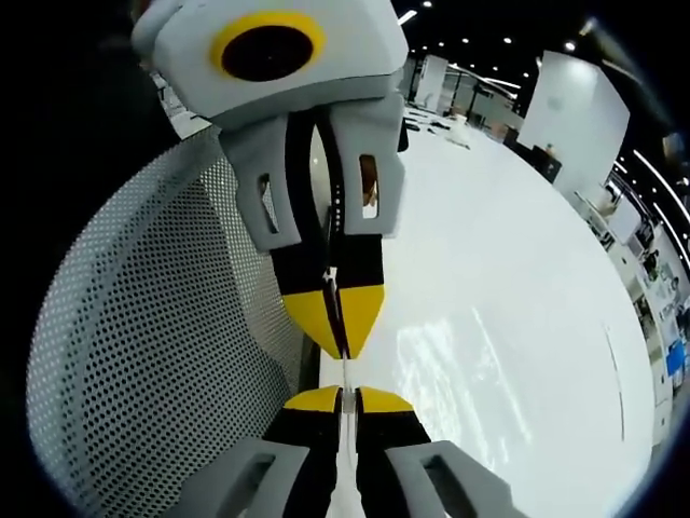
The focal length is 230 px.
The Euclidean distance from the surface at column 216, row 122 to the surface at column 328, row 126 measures 4.7 cm.
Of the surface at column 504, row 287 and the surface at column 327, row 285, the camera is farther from the surface at column 504, row 287.
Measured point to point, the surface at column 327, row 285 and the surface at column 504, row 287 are 27.0 cm apart.
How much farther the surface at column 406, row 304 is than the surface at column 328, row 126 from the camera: 14.4 cm.
